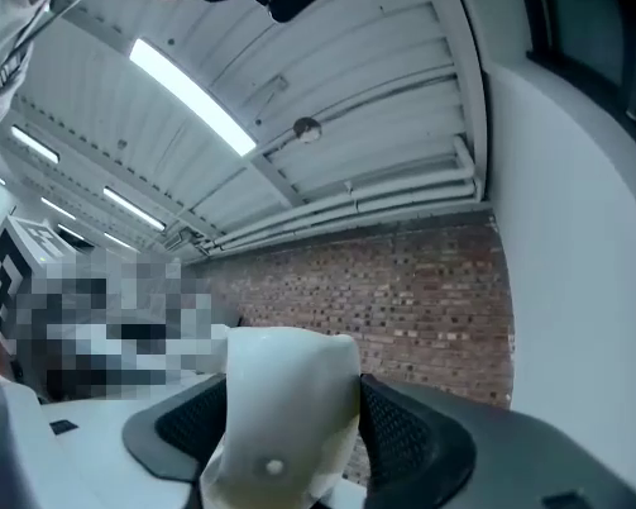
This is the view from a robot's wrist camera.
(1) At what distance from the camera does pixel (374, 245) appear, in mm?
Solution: 1806 mm.
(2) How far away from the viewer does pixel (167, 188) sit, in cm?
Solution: 228 cm.
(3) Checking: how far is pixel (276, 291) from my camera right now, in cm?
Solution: 216 cm.
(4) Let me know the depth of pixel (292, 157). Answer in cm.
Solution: 181 cm.
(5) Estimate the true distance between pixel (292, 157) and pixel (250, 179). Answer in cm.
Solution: 59 cm.
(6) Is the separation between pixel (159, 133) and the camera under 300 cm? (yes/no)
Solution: Yes.
